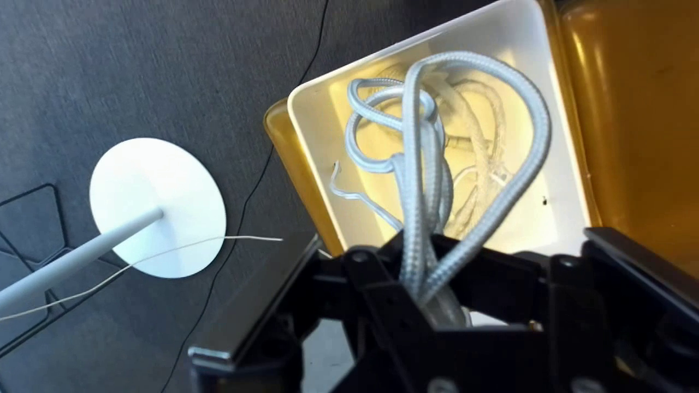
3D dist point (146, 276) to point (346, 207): 1.417 m
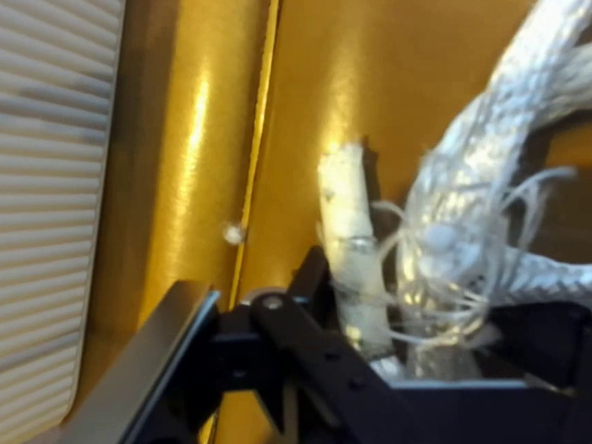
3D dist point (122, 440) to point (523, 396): 0.068 m
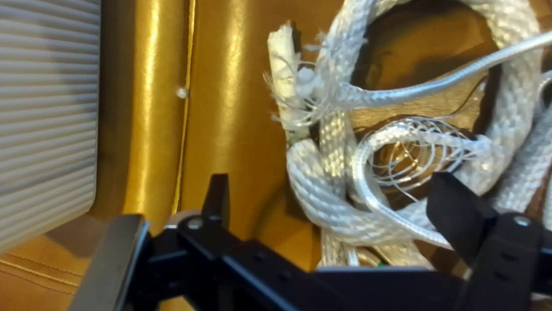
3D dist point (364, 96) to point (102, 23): 0.173 m
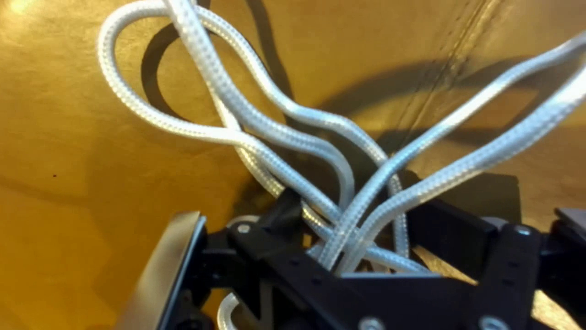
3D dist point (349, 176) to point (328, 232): 0.026 m
